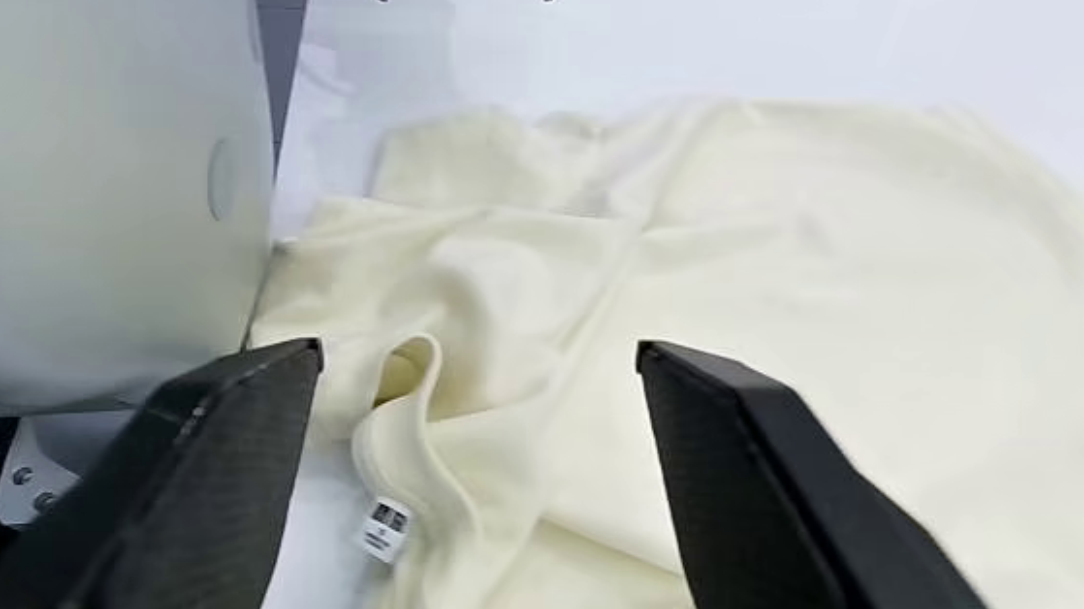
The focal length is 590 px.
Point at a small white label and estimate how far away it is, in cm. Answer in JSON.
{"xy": [384, 530], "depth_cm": 19.0}
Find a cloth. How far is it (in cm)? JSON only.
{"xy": [889, 262], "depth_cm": 27.7}
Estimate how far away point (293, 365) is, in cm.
9.5
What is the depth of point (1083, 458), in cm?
23.1
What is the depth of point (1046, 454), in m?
0.231
